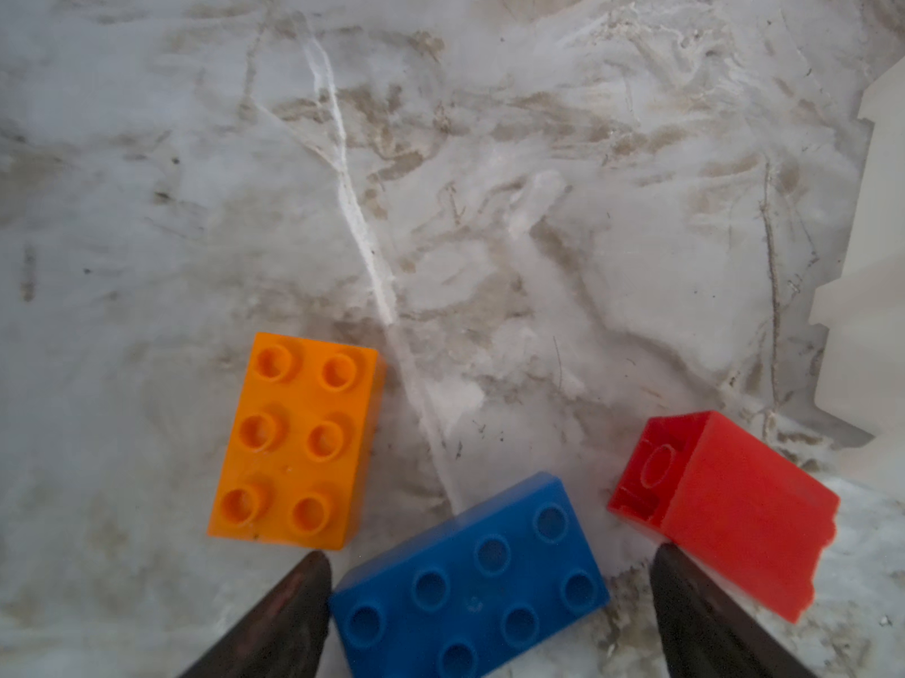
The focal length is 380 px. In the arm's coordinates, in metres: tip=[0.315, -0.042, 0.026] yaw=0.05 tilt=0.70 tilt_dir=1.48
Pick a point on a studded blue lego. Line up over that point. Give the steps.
Studded blue lego: at (476, 589)
Spot straight below the gripper: (486, 576)
Error right in the picture ≈ -0.002 m
Error up in the picture ≈ -0.003 m
Picture right, in the arm's axes = (cos(yaw), sin(yaw)) = (cos(0.05), sin(0.05)) = (0.999, 0.050)
Picture up, in the arm's axes = (-sin(yaw), cos(yaw)) = (-0.050, 0.999)
Move = error right * picture right + error up * picture up = -0.002 * (0.999, 0.050) + (-0.003) * (-0.050, 0.999) = (-0.002, -0.003) m
Target = tip + move = (0.315, -0.042) + (-0.002, -0.003) = (0.313, -0.045) m
Length of the move = sqrt((-0.002)^2 + (-0.003)^2) = 0.004 m
Already lined up (within 0.02 m)? 0.004 < 0.02, so yes
